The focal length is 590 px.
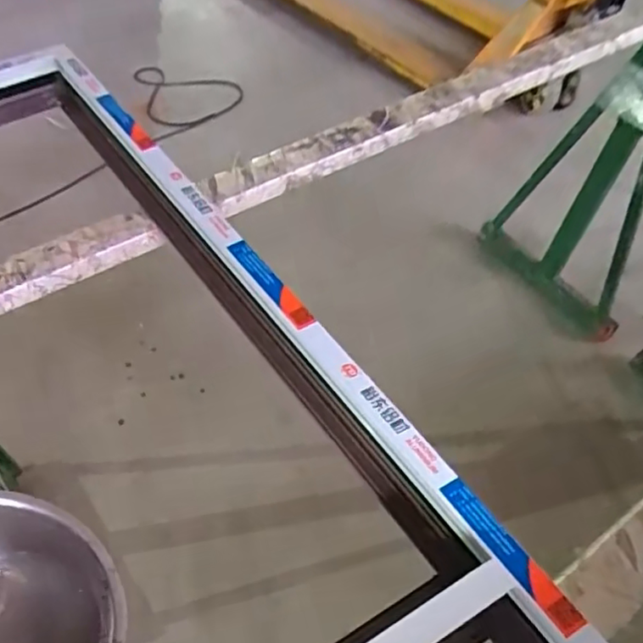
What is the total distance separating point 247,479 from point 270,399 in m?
0.239

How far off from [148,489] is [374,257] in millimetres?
938

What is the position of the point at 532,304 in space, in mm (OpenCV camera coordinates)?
(628, -31, 1932)

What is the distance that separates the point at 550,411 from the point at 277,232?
0.961m

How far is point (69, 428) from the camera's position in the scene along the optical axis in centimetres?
146.0

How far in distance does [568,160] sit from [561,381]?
0.602m

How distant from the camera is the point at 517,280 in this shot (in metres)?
1.942

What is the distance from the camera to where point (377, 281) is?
186.3 cm

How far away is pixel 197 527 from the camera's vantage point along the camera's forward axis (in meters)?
1.352

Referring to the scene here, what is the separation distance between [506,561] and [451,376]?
1.415 m

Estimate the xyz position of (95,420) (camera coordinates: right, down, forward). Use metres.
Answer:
(-0.608, 0.264, 1.508)

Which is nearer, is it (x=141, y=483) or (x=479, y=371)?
(x=141, y=483)

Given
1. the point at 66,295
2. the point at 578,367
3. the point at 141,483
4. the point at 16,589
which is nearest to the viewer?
the point at 16,589

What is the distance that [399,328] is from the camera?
6.250ft

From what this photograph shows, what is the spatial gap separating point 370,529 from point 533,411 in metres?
0.736

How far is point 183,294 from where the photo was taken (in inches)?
64.88

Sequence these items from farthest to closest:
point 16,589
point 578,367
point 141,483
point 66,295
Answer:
point 578,367
point 66,295
point 141,483
point 16,589

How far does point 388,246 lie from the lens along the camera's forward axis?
183.4 centimetres

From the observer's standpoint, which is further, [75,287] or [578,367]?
[578,367]

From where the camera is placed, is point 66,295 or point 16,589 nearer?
point 16,589

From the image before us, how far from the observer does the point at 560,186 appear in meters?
1.863

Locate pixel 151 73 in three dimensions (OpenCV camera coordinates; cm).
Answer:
(-72.6, -100.3, 265.7)

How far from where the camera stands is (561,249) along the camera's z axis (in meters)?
1.968
